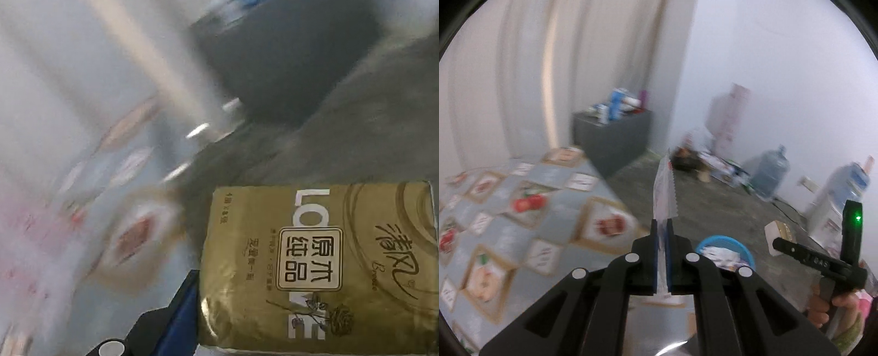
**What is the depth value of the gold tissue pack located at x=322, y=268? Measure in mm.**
roughly 89 millimeters

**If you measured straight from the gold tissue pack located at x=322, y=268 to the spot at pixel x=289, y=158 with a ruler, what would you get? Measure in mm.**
roughly 940 millimeters

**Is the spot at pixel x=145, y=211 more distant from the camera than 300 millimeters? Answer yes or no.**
yes

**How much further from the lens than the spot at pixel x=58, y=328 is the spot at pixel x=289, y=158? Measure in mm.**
roughly 661 millimeters

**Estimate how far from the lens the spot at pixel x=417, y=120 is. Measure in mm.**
roughly 817 millimeters

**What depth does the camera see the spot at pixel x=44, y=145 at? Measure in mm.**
roughly 1321 millimeters

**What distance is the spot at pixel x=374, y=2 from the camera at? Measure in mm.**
roughly 1096 millimeters

